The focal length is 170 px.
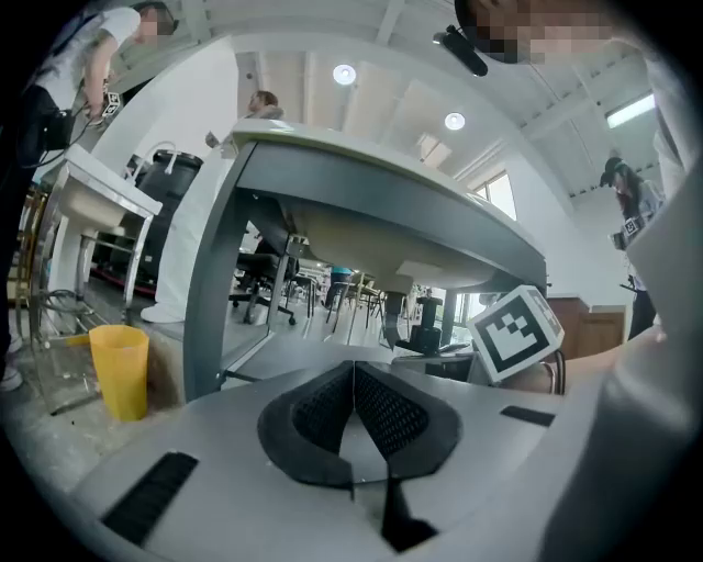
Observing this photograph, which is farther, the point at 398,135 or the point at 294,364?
the point at 398,135

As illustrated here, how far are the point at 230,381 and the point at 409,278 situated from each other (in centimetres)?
40.1

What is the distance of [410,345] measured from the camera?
0.731 feet

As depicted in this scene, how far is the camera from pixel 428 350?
8.31 inches

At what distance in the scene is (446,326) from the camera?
52.7cm

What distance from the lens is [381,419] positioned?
0.241 feet

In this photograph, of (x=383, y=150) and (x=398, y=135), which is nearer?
(x=383, y=150)

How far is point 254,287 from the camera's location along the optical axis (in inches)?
46.94

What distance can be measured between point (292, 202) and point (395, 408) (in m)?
0.212

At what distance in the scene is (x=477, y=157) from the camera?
3.263m

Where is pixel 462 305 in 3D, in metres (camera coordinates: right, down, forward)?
(3.108, 0.686, 4.187)

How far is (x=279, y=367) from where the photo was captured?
279 mm

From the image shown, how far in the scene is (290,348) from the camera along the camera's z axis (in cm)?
39.4

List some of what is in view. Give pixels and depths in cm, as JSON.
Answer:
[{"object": "grey frame leg", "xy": [214, 287], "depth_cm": 16.0}]

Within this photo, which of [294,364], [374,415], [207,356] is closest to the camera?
[374,415]

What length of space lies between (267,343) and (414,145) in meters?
6.061

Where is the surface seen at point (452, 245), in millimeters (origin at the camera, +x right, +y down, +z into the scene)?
(142, -53, 215)

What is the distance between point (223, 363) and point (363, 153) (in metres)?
0.376
